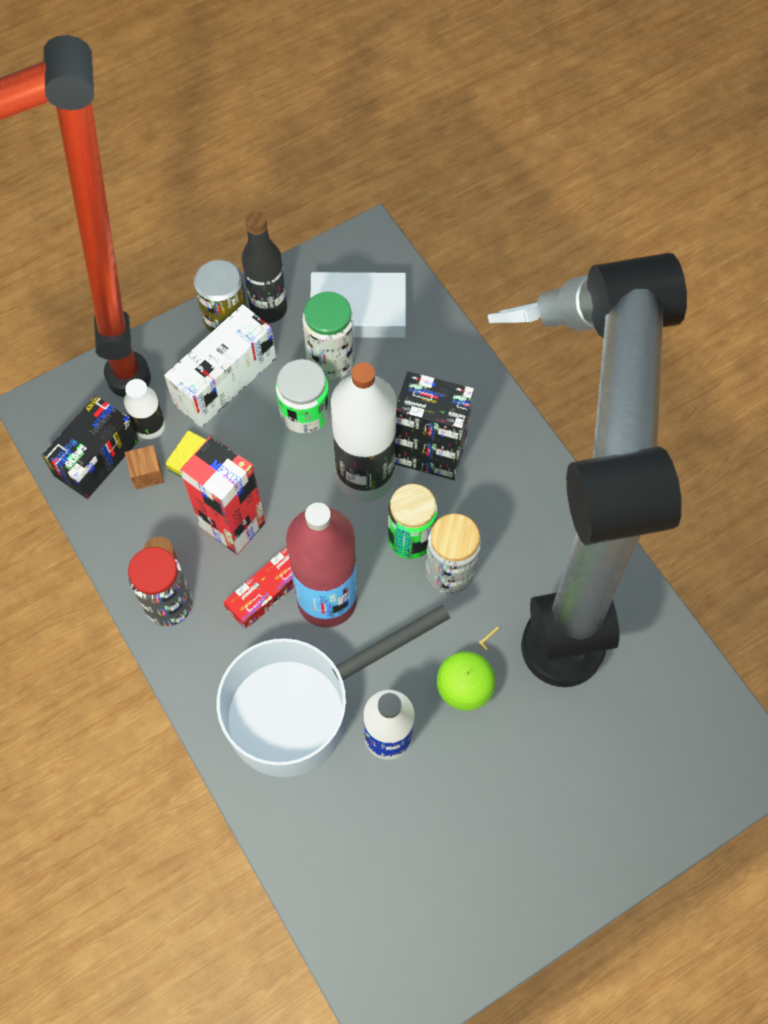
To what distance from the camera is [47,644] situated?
2443 millimetres

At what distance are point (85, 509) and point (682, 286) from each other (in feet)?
3.02

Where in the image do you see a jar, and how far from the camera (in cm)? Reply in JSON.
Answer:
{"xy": [452, 553], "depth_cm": 164.8}

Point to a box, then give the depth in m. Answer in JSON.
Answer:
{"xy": [224, 494], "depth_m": 1.611}

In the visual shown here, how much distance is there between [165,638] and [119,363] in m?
0.42

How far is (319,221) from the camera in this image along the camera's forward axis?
2855mm

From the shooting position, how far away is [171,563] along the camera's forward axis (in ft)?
5.36

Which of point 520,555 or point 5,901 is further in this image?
point 5,901

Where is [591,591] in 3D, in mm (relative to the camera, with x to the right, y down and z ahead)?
(247, 95, 1450)

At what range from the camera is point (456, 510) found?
71.88 inches

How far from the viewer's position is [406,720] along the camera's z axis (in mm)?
1561

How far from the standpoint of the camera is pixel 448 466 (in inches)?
71.14

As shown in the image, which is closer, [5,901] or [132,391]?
[132,391]

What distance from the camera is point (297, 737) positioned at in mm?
1684

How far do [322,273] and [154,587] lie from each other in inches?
24.36

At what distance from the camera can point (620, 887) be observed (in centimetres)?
161.2

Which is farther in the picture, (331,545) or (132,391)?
(132,391)

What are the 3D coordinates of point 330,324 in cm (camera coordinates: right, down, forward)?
(-7.8, -27.5, 178.5)

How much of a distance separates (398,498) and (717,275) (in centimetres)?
143.9
